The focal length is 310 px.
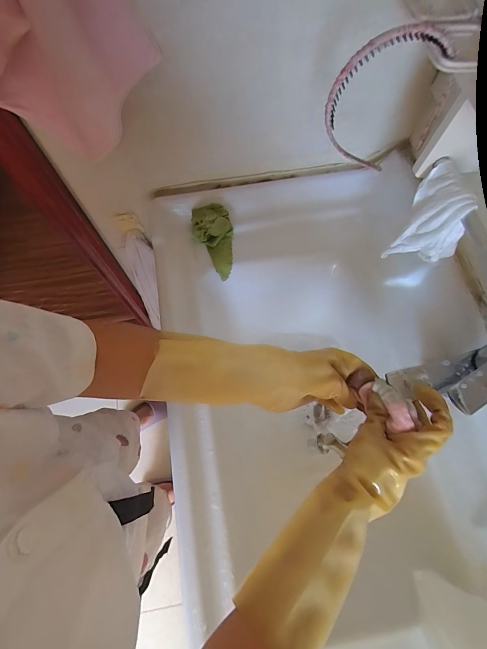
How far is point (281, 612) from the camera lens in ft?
0.835

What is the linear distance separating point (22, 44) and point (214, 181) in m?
0.298

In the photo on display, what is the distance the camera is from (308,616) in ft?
0.845

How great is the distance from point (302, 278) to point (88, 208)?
399 mm

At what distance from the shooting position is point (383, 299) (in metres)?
0.548

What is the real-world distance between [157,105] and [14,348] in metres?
0.366

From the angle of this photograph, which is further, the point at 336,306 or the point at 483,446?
the point at 336,306

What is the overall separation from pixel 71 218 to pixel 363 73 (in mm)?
508

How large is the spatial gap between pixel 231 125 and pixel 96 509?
519 mm

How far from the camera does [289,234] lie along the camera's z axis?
590 millimetres

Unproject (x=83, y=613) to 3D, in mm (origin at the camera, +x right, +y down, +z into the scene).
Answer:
(-114, 207, 223)

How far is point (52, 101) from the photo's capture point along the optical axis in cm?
37.3

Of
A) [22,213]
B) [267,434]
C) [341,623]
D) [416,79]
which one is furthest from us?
[22,213]

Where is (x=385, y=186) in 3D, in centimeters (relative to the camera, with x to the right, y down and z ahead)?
(25.6, -24.8, 56.4)

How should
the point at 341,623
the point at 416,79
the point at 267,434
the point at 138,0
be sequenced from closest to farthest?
1. the point at 138,0
2. the point at 341,623
3. the point at 416,79
4. the point at 267,434

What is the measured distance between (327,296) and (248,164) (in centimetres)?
27.2

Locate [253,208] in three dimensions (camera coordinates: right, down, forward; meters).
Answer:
(0.019, -0.215, 0.576)

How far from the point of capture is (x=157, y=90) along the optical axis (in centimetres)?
38.9

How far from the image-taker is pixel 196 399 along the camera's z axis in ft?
1.075

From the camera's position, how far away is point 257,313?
1.949ft

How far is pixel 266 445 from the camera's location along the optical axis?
1.919 feet

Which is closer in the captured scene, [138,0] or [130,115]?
[138,0]

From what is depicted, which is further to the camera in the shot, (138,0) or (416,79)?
(416,79)
